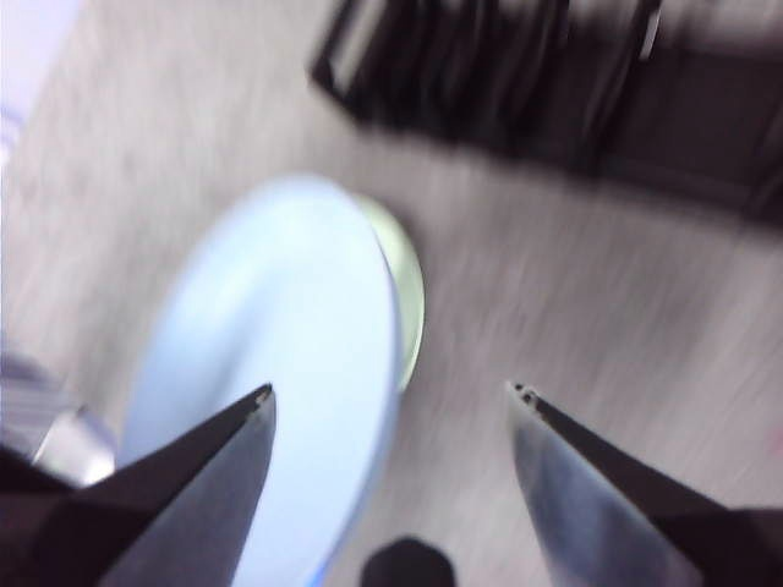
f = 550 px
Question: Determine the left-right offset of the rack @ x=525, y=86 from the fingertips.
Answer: Right: 3.4 inches.

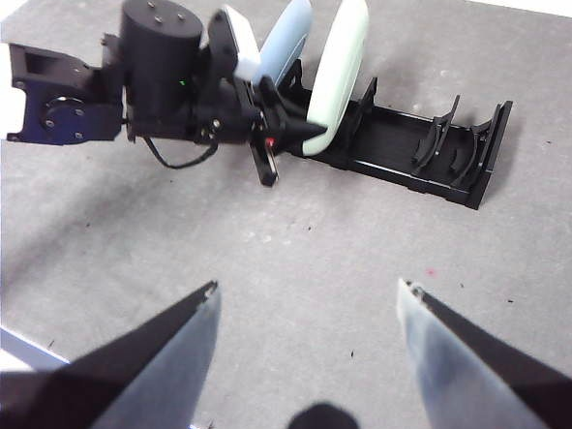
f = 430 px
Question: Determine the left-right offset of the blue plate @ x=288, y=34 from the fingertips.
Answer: Left: 1.2 inches.

